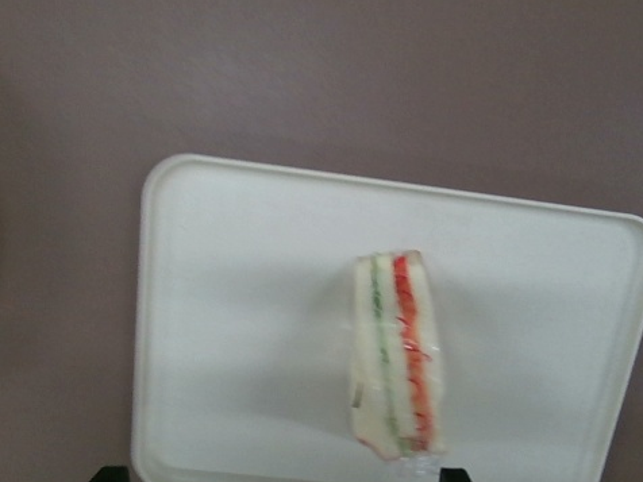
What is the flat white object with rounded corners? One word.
Tray
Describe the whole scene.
A white rectangular tray with rounded corners rests on a plain brown surface. On it is a sandwich in clear wrapping, with layers of white bread and red and green fillings. Two dark tips, probably the gripper's, show at the bottom edge of the image.
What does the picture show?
A wrapped sandwich with red and green fillings lies on a white tray on a brown surface.
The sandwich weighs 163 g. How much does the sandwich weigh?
The sandwich weighs 163 g.
Distance, please: fingertips to the tray at (x=243, y=327).
24.4 cm
